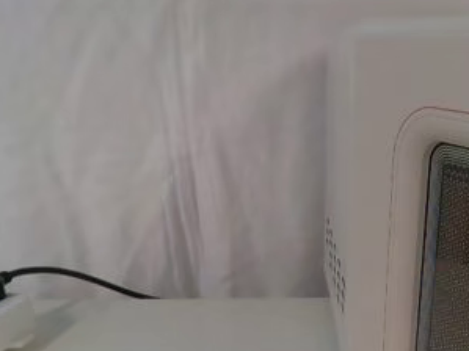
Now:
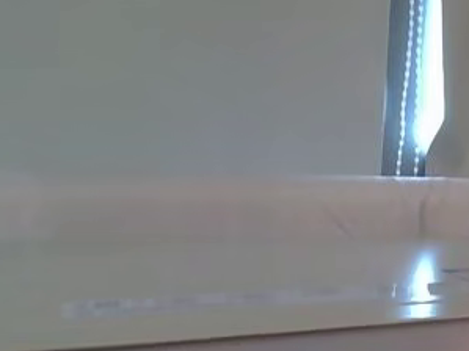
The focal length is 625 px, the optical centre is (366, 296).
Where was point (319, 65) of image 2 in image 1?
out of view
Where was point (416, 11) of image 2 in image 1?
out of view
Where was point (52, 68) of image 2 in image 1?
out of view
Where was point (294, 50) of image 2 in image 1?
out of view
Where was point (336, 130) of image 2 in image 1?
out of view
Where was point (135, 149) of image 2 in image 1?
out of view
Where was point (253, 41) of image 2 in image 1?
out of view
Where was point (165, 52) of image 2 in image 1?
out of view
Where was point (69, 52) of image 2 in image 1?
out of view
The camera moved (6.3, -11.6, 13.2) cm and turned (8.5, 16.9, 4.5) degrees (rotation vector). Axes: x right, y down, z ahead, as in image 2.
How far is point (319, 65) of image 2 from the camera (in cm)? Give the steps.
Match in image 1: out of view, so can't triangulate
Depth ≈ 79.3 cm
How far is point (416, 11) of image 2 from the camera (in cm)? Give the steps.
Match in image 1: out of view, so can't triangulate
Depth ≈ 82.0 cm
